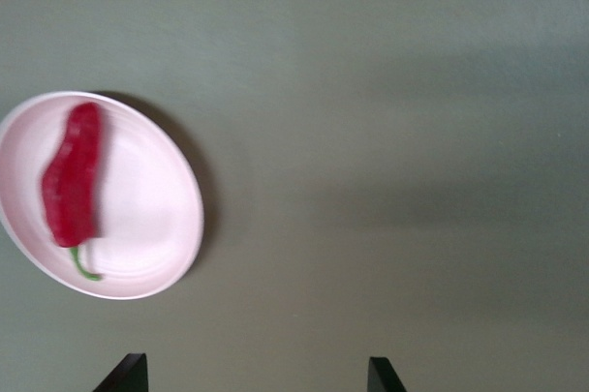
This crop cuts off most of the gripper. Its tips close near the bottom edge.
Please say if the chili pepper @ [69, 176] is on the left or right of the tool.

left

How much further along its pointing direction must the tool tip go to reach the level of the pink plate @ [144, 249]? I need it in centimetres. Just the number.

21.1

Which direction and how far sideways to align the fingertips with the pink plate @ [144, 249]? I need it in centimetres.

left by 12.6

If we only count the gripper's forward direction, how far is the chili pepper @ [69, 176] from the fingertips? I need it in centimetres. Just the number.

16.9

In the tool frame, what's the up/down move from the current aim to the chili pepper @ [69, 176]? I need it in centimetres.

up by 10.0

